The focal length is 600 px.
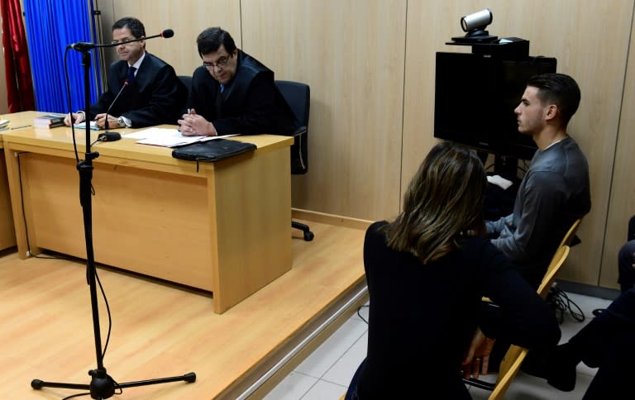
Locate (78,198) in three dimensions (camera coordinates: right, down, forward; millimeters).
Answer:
(-1258, -7, 3164)

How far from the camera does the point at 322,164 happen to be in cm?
411

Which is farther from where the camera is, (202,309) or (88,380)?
(202,309)

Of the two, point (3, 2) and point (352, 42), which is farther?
point (3, 2)

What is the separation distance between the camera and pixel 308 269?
3.32 metres

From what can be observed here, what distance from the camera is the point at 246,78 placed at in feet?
10.4

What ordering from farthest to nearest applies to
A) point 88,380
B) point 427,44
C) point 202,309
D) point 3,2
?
point 3,2 > point 427,44 > point 202,309 > point 88,380

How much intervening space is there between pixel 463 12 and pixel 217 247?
6.32 ft

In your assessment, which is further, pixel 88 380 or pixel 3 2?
pixel 3 2

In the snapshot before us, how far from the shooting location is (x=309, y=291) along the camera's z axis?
3037mm

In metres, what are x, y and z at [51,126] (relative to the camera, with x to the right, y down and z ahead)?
(-1.48, -0.41, 3.35)

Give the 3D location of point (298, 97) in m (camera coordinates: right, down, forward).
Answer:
(-0.11, -0.62, 3.65)

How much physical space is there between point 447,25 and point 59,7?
112 inches

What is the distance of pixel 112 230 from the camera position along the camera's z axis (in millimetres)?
3111

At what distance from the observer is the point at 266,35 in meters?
4.04

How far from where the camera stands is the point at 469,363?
6.29 feet

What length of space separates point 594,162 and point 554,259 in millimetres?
1485

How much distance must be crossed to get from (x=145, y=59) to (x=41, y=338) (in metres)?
1.76

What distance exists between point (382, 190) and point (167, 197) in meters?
1.58

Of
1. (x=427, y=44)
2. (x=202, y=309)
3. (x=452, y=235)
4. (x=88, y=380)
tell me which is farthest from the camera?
(x=427, y=44)

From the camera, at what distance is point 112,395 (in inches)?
85.7

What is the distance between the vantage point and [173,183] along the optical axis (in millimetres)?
2799

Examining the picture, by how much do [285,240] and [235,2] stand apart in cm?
185
